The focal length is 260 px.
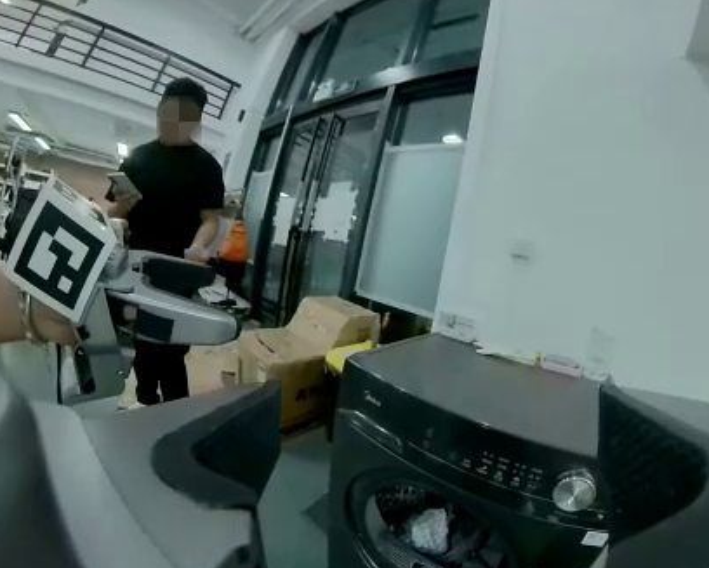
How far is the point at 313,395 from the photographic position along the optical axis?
4.854ft

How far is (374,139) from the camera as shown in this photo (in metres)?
2.011

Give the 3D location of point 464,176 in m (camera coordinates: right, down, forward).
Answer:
(0.539, -0.552, 1.174)

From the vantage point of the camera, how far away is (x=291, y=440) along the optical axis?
139.4cm

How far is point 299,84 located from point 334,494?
424.7 cm

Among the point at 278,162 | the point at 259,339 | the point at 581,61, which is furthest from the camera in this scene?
the point at 278,162

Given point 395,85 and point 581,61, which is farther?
point 395,85

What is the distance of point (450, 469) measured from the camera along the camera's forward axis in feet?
1.236

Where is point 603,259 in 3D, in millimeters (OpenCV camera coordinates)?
(979, -84, 733)

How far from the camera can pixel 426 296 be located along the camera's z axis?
5.558 feet

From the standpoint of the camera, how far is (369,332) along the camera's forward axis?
1.686 metres

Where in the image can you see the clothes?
(431, 528)

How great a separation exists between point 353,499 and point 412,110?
97.28 inches

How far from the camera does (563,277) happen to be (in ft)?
2.806

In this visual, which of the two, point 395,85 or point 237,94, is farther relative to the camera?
point 237,94

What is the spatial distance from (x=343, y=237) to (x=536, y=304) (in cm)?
166.0

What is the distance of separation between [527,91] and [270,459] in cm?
159.4

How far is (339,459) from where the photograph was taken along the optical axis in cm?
58.3
